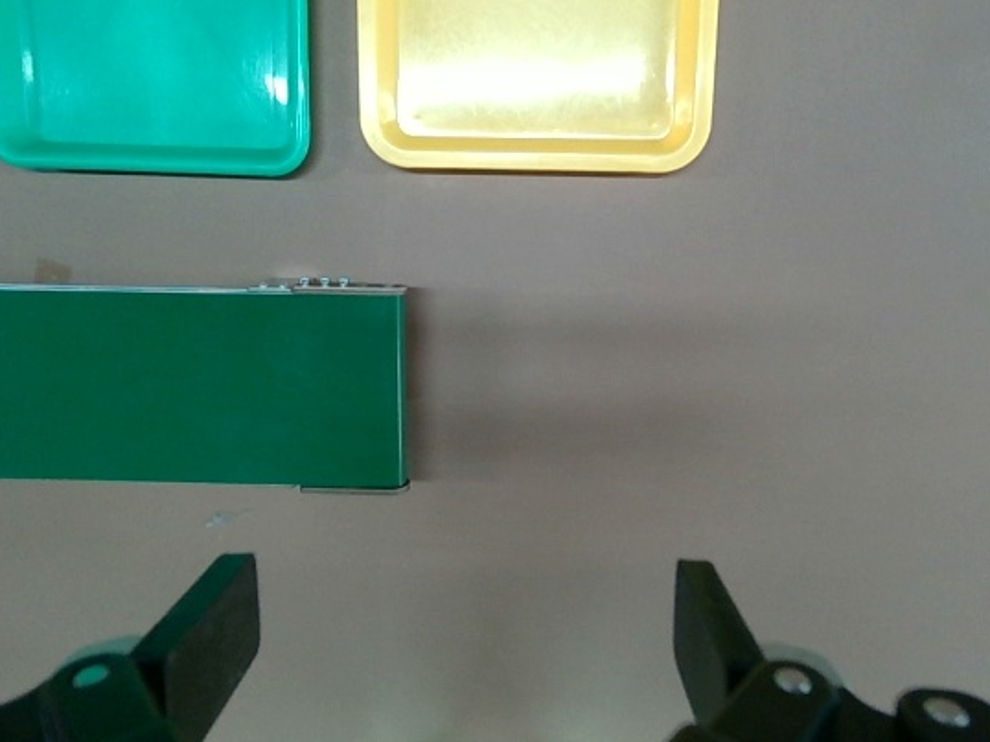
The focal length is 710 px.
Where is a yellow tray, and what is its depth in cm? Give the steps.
Pixel: (538, 6)
Edge pixels: (359, 23), (714, 23)
Apparent span = 714 - 359 = 355 px
Actual span: about 26.6 cm
Depth = focal length * actual span / apparent span = 710 * 26.6 / 355 = 53.2 cm
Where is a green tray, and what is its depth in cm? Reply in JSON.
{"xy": [137, 0], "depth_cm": 54.6}
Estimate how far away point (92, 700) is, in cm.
10.0
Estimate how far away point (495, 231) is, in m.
0.576
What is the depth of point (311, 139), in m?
0.564
